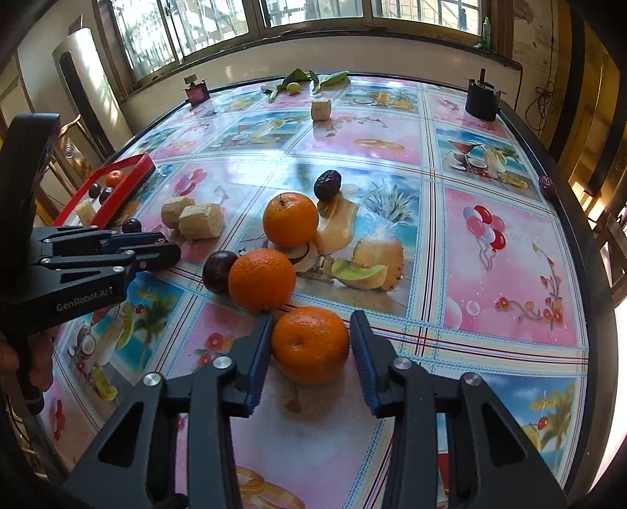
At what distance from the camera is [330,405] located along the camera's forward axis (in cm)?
10.2

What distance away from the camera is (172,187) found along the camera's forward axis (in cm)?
23.5

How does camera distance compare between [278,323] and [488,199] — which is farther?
[488,199]

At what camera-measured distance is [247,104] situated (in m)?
0.376

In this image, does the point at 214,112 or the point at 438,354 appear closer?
the point at 438,354

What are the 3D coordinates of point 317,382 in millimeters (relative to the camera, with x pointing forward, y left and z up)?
(97, -3, -55)

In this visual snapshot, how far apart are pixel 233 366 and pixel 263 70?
1402 millimetres

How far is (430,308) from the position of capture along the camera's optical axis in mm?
122

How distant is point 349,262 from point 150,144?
1.569 ft

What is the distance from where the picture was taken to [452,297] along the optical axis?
12.3 cm

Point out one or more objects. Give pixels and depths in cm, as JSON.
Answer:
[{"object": "small mandarin", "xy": [310, 345], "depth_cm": 9.3}, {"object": "dark date", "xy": [327, 184], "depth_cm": 17.0}, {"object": "dark passion fruit", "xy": [216, 272], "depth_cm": 13.4}]

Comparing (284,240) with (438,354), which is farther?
(284,240)

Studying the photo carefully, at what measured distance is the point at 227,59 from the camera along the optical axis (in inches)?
37.05

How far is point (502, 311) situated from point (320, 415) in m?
0.122

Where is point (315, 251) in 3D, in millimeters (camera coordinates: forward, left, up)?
(157, -3, 5)

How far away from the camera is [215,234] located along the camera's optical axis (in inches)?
6.69

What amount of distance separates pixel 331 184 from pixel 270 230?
0.195ft

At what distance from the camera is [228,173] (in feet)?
0.747
